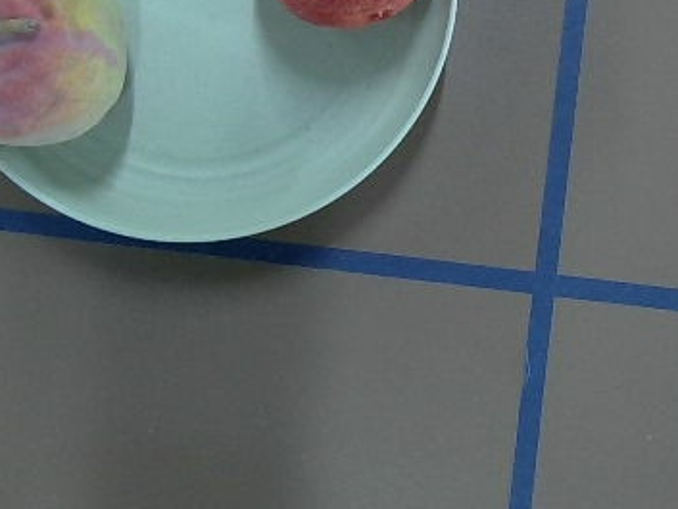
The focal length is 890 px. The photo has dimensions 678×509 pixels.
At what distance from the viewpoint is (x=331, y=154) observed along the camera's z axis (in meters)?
0.39

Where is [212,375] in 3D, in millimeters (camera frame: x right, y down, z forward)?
(-57, 54, 403)

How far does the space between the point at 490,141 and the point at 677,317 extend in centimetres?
11.7

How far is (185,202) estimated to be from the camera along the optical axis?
391 millimetres

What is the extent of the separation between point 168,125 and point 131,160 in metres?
0.02

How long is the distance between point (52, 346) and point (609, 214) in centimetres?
25.9

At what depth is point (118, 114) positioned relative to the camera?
0.40 metres

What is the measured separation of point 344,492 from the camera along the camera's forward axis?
0.40 meters

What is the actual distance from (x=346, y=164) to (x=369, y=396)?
0.345 feet

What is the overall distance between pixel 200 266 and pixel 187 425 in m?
0.07

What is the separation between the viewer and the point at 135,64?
40.2cm

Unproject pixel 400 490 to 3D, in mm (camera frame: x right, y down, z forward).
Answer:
(28, 106, 397)

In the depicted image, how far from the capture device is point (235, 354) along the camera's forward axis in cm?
40.3

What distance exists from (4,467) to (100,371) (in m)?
0.06

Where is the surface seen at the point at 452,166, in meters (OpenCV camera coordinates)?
(0.052, -0.040, 0.402)

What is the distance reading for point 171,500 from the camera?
0.40 meters

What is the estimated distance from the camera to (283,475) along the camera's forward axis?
400 mm

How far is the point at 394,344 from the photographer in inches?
15.76
